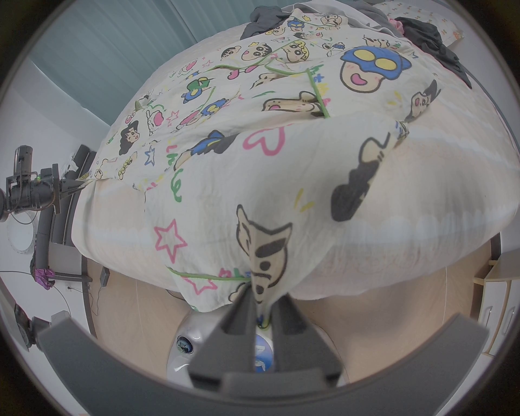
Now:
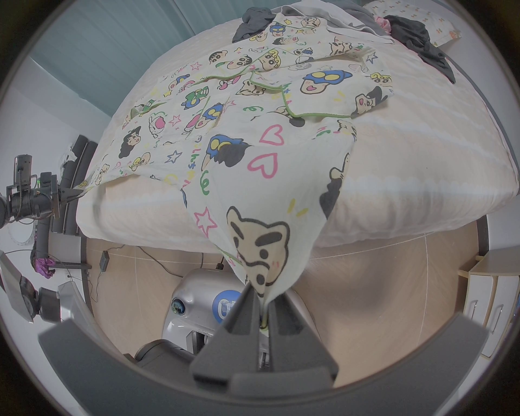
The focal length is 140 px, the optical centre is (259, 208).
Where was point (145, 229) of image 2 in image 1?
[137, 275]
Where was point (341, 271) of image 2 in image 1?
[363, 293]
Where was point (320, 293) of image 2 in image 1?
[340, 318]
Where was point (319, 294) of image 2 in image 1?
[340, 319]
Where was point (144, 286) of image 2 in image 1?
[146, 307]
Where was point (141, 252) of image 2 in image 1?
hidden
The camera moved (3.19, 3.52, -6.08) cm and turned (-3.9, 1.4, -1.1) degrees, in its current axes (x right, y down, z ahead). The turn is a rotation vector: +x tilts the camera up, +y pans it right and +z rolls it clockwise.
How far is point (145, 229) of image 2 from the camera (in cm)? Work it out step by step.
Same point in image 1: (137, 275)
Lens distortion: too large to triangulate
Depth by eye ≈ 18.7 cm
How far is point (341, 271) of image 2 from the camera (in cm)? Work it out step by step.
Same point in image 1: (363, 293)
Lens distortion: too large to triangulate
Depth by eye ≈ 44.3 cm
